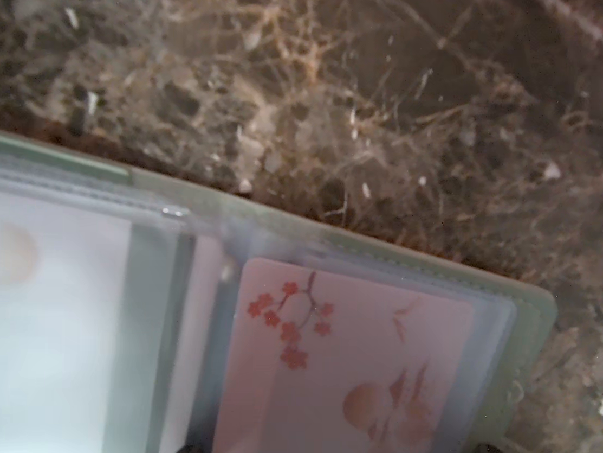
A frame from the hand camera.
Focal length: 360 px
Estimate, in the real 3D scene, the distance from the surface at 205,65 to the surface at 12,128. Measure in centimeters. Looks like 4.3 cm.
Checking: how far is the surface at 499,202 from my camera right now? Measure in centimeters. Around 8.5 cm.
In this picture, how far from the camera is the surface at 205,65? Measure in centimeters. Its depth is about 8.2 cm.
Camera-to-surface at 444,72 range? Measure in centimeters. Estimated at 8.1 cm.
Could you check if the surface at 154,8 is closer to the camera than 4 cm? No.
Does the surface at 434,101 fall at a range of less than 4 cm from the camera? No.
